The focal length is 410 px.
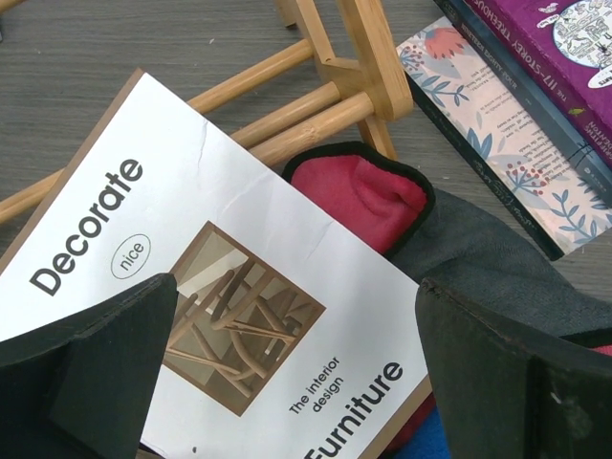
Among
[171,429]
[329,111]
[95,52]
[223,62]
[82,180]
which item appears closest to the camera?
[82,180]

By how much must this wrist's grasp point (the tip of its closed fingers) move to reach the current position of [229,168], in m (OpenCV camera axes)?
(-0.033, -0.050, 0.053)

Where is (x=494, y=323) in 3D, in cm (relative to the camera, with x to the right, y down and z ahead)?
(4.5, 2.2, 9.8)

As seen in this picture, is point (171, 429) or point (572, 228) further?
point (572, 228)

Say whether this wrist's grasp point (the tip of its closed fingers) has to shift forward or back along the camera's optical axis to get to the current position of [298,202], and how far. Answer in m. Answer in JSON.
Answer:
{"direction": "forward", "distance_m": 0.058}

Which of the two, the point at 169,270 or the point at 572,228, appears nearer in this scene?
the point at 169,270

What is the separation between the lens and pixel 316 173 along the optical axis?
32.4 cm

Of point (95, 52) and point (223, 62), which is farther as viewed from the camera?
point (95, 52)

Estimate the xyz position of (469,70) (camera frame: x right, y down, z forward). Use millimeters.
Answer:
(122, -118, 309)

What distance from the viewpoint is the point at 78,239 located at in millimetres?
199

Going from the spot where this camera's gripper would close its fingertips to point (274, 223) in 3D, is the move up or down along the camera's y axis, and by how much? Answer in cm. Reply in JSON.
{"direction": "up", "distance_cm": 2.3}

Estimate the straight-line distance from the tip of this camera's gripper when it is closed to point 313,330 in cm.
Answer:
7.5

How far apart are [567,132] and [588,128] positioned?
0.54 inches

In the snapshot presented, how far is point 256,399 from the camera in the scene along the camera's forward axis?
217 millimetres

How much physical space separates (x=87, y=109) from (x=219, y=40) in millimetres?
139

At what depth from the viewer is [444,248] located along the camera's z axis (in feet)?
0.911

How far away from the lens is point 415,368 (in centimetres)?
22.1

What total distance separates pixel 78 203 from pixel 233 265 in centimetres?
8.0

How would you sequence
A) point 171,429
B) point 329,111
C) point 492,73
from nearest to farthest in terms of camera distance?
point 171,429
point 329,111
point 492,73

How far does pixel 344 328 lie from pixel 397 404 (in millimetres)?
52

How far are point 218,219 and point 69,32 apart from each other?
348mm

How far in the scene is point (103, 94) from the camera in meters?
0.386

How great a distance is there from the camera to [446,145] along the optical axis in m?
0.320

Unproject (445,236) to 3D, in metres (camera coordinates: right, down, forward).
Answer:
(0.095, 0.005, 0.282)

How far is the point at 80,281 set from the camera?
202 millimetres

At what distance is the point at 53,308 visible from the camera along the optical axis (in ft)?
0.663

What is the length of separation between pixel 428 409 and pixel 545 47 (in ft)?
0.772
